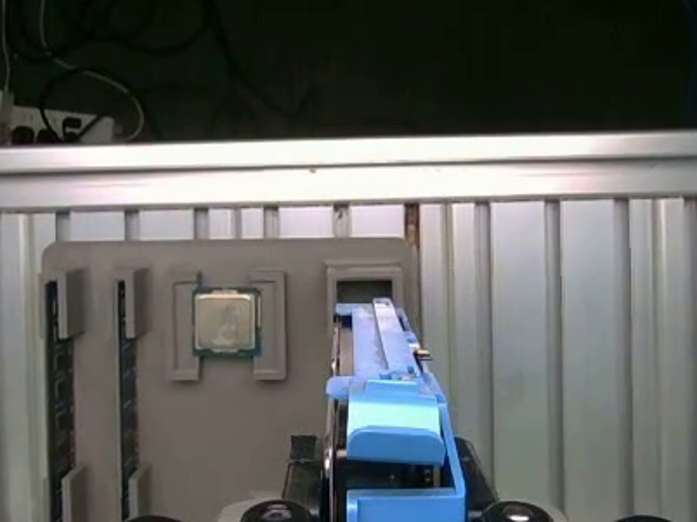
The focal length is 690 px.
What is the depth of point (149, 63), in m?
1.230
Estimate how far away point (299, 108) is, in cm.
122.8
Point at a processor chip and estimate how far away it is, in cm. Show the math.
Location: (226, 313)
Edges: (225, 290), (225, 354)
Span in pixels = 354 - 290 = 64 px
Physical span ≈ 3.5 cm
Distance = focal length · physical span / span in pixels = 690 · 3.5 / 64 = 37.7 cm
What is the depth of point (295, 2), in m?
1.227
